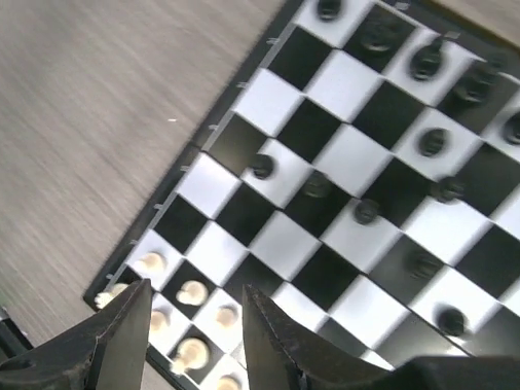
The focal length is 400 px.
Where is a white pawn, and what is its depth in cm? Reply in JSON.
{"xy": [192, 357], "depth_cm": 25.8}
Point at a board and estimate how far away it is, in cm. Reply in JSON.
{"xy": [351, 182], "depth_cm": 23.4}
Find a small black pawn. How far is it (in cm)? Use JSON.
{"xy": [366, 213], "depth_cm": 22.8}
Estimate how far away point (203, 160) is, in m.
0.263
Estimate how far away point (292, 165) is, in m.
0.245
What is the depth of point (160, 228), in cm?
27.5
